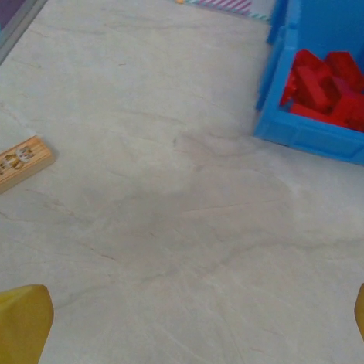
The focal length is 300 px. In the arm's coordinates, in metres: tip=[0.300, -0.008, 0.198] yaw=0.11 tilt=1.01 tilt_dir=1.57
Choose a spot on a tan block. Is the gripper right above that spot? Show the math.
Tan block: at (15, 162)
Going straight down, the gripper lands at: (166, 342)
Gap right in the picture ≈ -0.150 m
Gap up in the picture ≈ 0.148 m
Picture right, in the arm's axes = (cos(yaw), sin(yaw)) = (cos(0.11), sin(0.11)) = (0.994, 0.110)
Picture up, in the arm's axes = (-sin(yaw), cos(yaw)) = (-0.110, 0.994)
Move = gap right × picture right + gap up × picture up = -0.150 × (0.994, 0.110) + 0.148 × (-0.110, 0.994) = (-0.165, 0.131) m
New position = tip + move = (0.300, -0.008) + (-0.165, 0.131) = (0.135, 0.123) m
Distance to move = √((-0.165)² + 0.131²) = 0.211 m
Lined up (within 0.02 m)? 0.211 ≥ 0.02, so no
